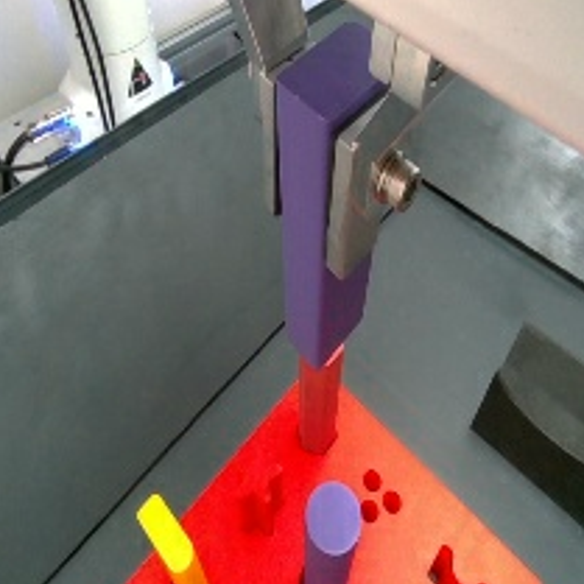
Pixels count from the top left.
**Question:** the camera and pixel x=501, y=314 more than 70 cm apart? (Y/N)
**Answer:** N

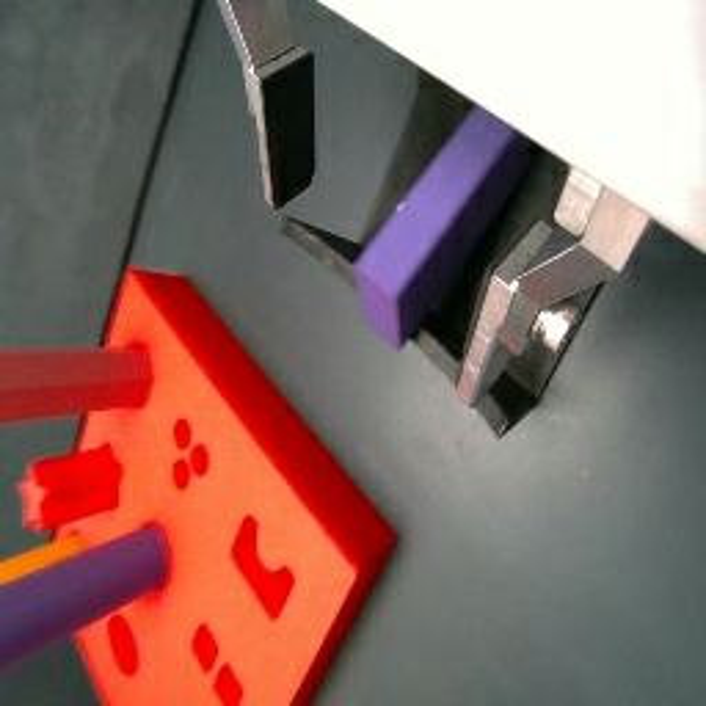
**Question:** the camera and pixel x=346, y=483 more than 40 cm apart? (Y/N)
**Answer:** N

